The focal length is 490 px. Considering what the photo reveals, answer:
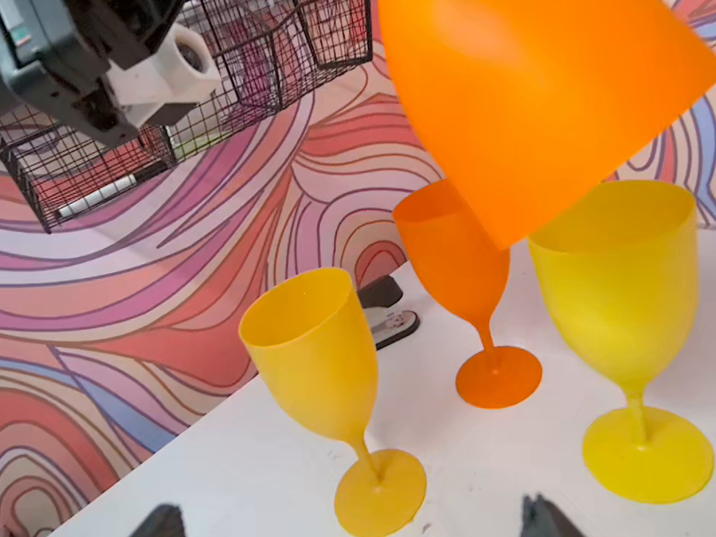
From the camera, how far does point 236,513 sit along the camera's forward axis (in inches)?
16.83

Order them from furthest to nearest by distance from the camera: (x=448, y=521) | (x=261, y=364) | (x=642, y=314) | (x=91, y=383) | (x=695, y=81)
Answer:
(x=91, y=383)
(x=448, y=521)
(x=261, y=364)
(x=642, y=314)
(x=695, y=81)

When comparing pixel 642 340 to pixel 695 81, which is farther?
pixel 642 340

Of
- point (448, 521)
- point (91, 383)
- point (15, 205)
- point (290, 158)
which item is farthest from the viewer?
point (290, 158)

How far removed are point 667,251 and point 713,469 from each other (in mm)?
160

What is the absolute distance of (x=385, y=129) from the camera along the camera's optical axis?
0.730 metres

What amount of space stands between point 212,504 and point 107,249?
0.932 ft

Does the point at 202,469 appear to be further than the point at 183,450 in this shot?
No

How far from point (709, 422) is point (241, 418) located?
41.7 centimetres

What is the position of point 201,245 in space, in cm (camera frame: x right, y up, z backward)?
(-19.7, 2.8, -60.8)

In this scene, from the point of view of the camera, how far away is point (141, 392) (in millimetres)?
594

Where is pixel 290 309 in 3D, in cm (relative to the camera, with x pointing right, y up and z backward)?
(-5.0, -2.7, -35.7)

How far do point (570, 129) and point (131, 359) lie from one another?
57.4cm

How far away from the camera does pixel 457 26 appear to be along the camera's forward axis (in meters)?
0.141

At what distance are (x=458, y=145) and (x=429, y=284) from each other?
0.242m

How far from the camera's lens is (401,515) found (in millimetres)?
366

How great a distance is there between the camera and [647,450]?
0.335 metres

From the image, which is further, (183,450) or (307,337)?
(183,450)

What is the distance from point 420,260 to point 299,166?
33.5 centimetres

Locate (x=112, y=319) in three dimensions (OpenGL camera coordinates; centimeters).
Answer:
(-28.4, -5.4, -56.2)

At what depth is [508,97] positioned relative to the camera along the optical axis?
137 millimetres

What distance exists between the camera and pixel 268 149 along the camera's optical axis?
63.6 centimetres

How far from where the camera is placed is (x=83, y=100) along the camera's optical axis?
179 mm
